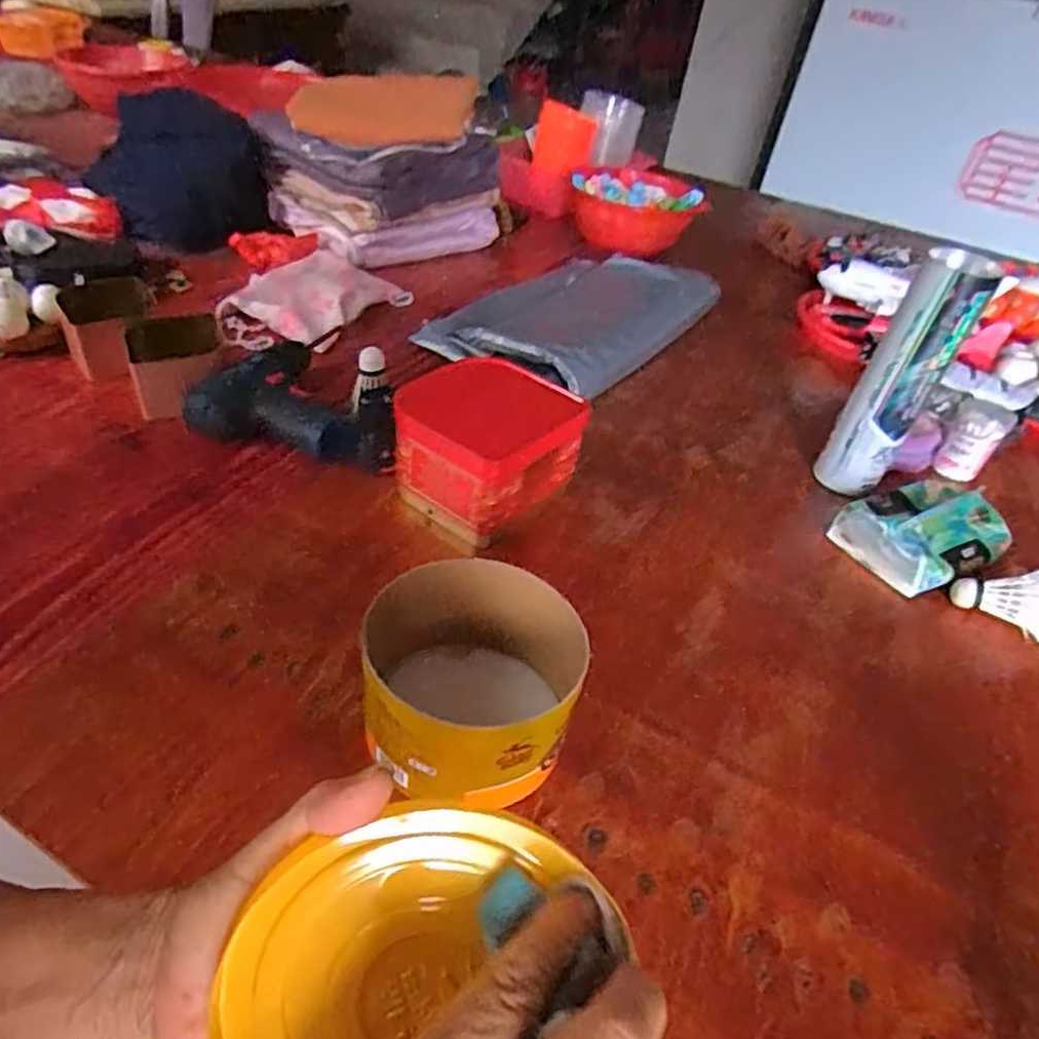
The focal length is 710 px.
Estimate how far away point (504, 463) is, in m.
0.605
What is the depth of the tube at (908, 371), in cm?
69.7
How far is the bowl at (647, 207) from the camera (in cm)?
120.0
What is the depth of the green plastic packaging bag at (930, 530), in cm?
67.5
